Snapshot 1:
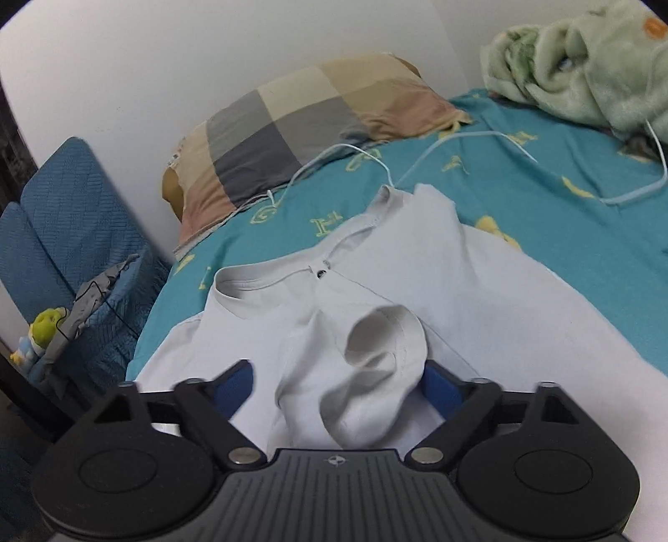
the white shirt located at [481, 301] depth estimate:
17 cm
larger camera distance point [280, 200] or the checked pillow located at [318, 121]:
The checked pillow located at [318, 121]
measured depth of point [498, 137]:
41 cm
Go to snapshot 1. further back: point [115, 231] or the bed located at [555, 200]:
Point [115, 231]
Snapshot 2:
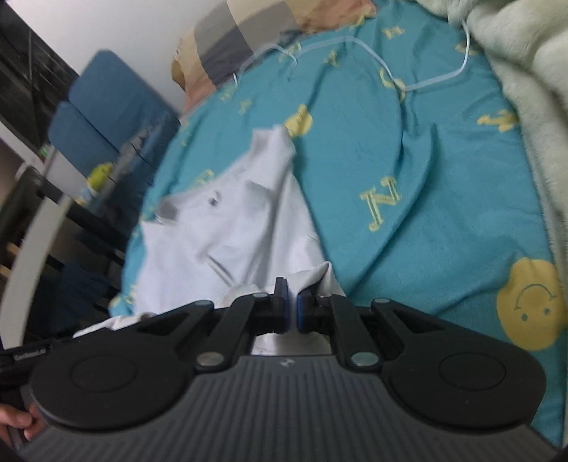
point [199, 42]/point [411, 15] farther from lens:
Point [199, 42]
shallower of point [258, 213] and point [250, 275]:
Point [250, 275]
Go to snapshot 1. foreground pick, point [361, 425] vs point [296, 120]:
Point [361, 425]
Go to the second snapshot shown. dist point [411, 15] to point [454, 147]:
42 cm
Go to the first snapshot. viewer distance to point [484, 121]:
49 cm
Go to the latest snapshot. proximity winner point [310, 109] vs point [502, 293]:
Point [502, 293]
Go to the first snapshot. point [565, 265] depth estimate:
18 cm
